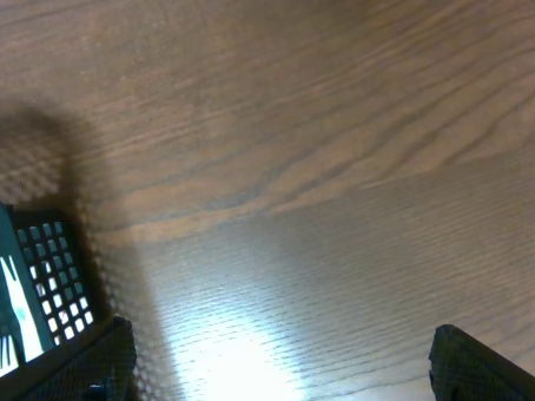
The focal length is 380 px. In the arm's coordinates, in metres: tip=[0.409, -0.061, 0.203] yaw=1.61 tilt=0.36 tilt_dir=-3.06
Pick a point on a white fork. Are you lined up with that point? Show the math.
White fork: at (4, 361)
Spot straight below the gripper: (284, 236)
Gap right in the picture ≈ -0.232 m
Gap up in the picture ≈ -0.106 m
Picture right, in the arm's axes = (cos(yaw), sin(yaw)) = (cos(1.61), sin(1.61)) = (-0.039, 0.999)
Picture up, in the arm's axes = (-sin(yaw), cos(yaw)) = (-0.999, -0.039)
Move = gap right · picture right + gap up · picture up = -0.232 · (-0.039, 0.999) + (-0.106) · (-0.999, -0.039) = (0.115, -0.228) m
New position = tip + move = (0.409, -0.061) + (0.115, -0.228) = (0.524, -0.289) m
Length of the move = √(0.115² + (-0.228)²) = 0.255 m
Lined up (within 0.02 m)? 0.255 ≥ 0.02, so no
